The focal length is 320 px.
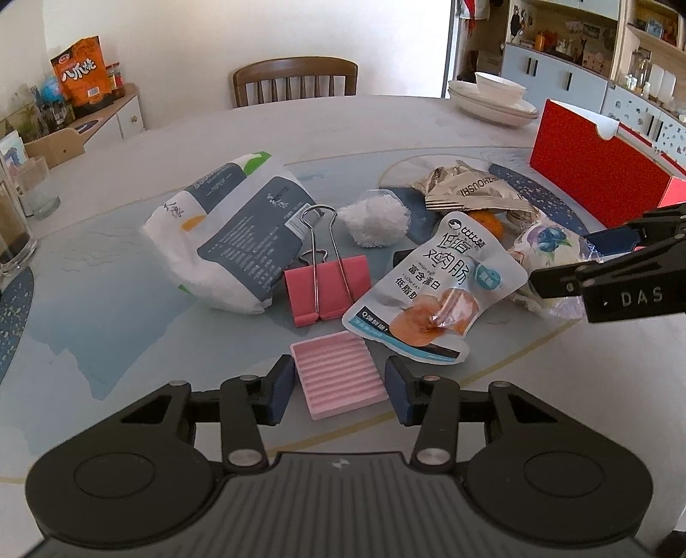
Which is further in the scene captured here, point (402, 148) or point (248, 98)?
point (248, 98)

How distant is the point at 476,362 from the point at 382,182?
211mm

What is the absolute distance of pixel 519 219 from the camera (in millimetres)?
227

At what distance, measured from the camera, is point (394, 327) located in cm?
18.2

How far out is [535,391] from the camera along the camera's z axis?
0.523ft

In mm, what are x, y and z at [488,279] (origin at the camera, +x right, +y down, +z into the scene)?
(91, -4, 183)

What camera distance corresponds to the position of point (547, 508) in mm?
37

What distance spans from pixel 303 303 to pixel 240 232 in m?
0.058

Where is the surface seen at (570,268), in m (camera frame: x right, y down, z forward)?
(0.128, -0.010, 0.146)

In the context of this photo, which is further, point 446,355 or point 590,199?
point 590,199

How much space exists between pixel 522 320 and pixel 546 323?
2.1 centimetres

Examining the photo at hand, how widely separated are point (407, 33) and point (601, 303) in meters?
1.400

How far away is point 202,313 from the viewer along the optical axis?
0.645ft

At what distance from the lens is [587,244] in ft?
0.596

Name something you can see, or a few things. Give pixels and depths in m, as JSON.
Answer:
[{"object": "chicken sausage pouch", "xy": [433, 292], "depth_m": 0.183}, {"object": "wooden chair", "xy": [296, 82], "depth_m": 1.025}, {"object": "white crumpled ball", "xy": [373, 221], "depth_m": 0.226}, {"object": "tissue pack", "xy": [232, 232], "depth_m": 0.188}, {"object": "pink binder clip", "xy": [328, 288], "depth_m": 0.190}]

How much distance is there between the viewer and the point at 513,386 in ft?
0.290

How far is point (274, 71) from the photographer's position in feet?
3.086

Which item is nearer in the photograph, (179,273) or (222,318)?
(179,273)
